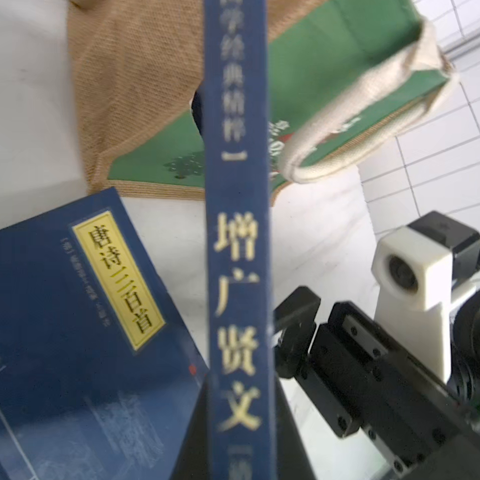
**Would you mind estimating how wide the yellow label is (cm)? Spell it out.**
three centimetres

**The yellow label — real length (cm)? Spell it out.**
nine centimetres

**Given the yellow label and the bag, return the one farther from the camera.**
the yellow label

